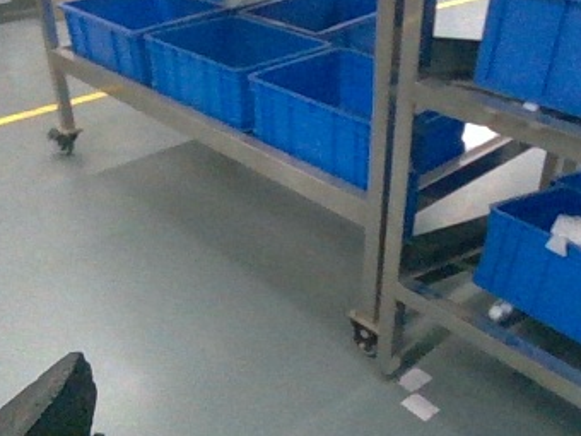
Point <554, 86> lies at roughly 1.0 meters from the camera.
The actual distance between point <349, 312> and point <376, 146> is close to 0.5 meters.
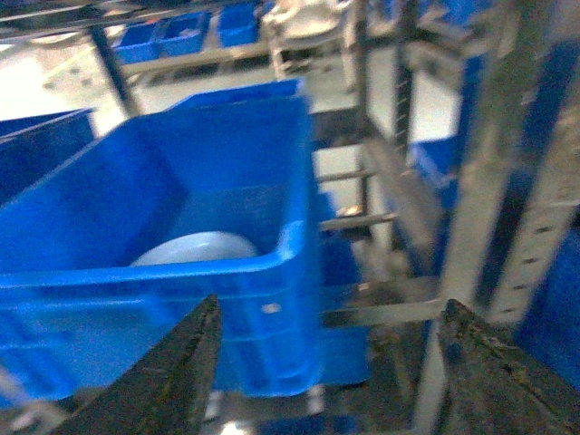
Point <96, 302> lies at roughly 0.3 meters from the camera.
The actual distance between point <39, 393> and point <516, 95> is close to 0.5 meters.
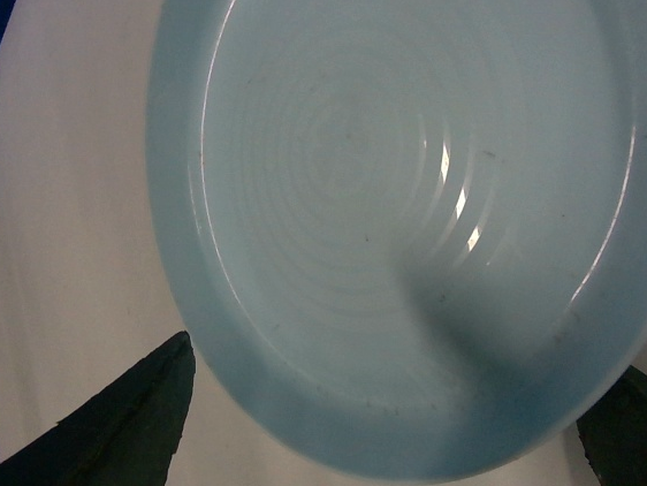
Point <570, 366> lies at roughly 0.1 meters from the camera.
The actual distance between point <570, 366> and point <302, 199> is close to 0.1 meters.
